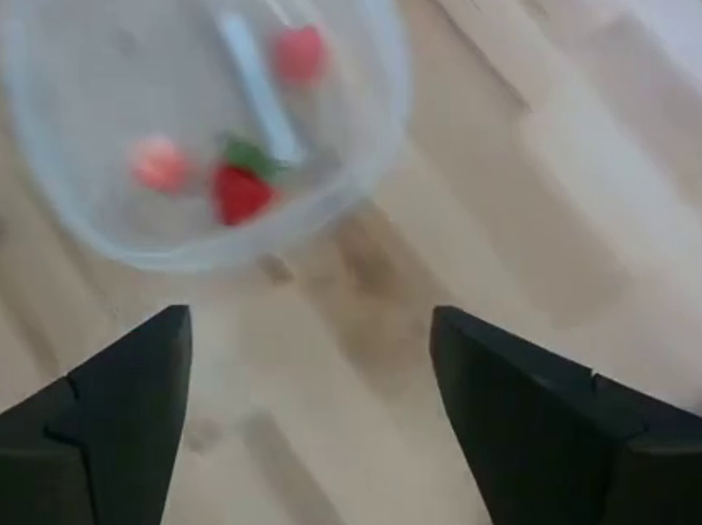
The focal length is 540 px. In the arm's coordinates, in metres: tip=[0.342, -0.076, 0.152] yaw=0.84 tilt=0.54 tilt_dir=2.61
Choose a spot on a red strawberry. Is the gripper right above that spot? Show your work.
Red strawberry: pixel (240, 190)
Spot straight below the gripper: (334, 333)
Error right in the image ≈ -0.041 m
Error up in the image ≈ 0.062 m
Image right, in the arm's axes = (cos(yaw), sin(yaw)) = (cos(0.84), sin(0.84)) = (0.667, 0.745)
Image up, in the arm's axes = (-sin(yaw), cos(yaw)) = (-0.745, 0.667)
Move = error right × image right + error up × image up = -0.041 × (0.667, 0.745) + 0.062 × (-0.745, 0.667) = (-0.074, 0.011) m
Target = tip + move = (0.342, -0.076) + (-0.074, 0.011) = (0.268, -0.065) m
Length of the move = √((-0.074)² + 0.011²) = 0.075 m
Lined up (within 0.02 m)? 0.075 ≥ 0.02, so no
